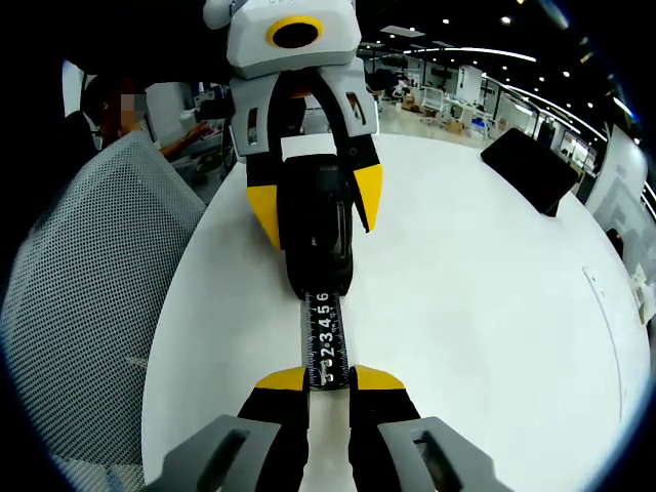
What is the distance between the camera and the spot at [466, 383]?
I'd say 11.1 cm.
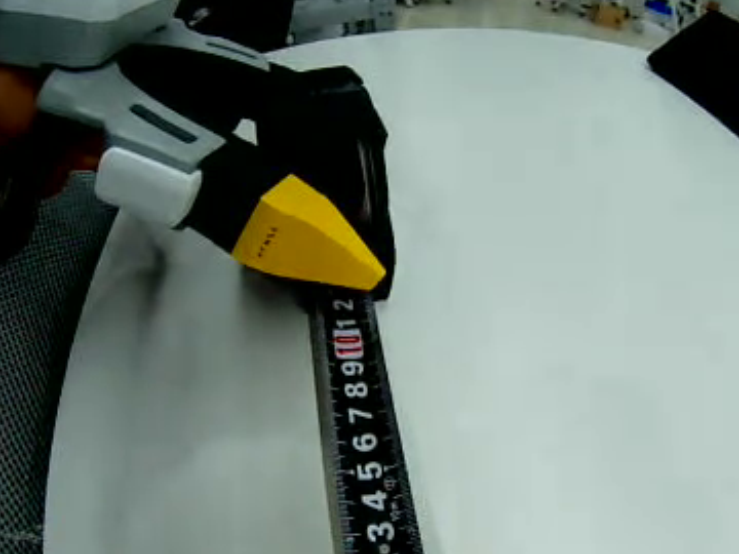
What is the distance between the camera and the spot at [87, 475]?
I'd say 14.5 cm.
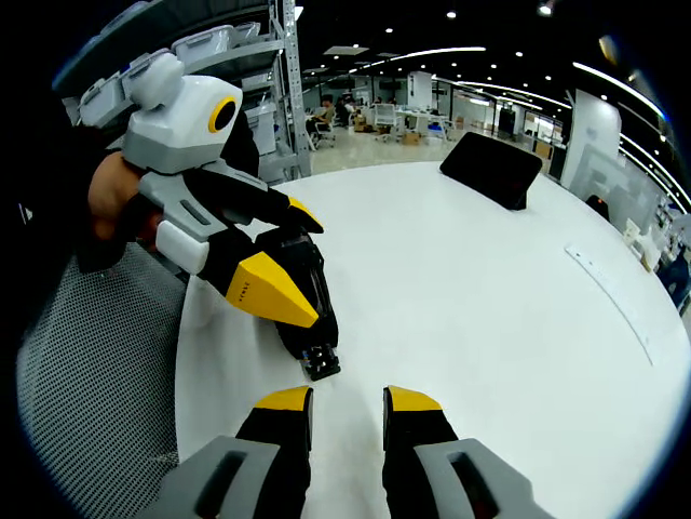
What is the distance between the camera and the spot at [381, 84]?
I'd say 381.0 cm.
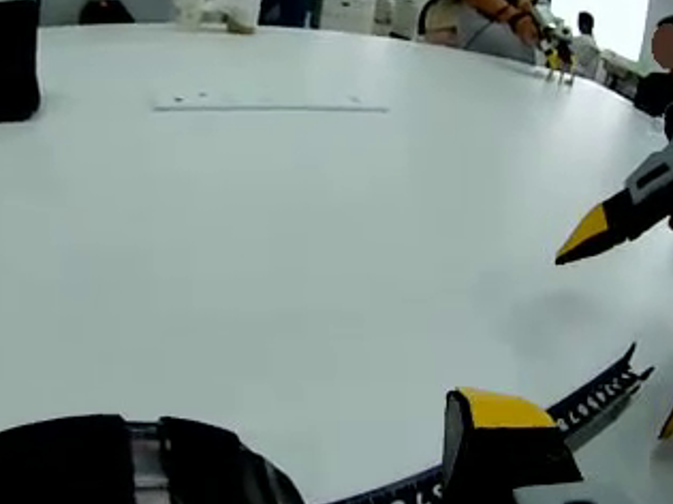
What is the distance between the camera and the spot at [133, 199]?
I'd say 29.7 cm.
